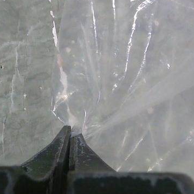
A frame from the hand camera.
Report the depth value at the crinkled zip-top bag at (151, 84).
22.8 cm.
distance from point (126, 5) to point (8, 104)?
15.6 cm.
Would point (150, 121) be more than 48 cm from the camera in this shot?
No.
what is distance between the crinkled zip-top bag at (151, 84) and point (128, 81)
3.3 cm.
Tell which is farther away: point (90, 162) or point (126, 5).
Point (126, 5).
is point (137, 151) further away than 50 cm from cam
No.
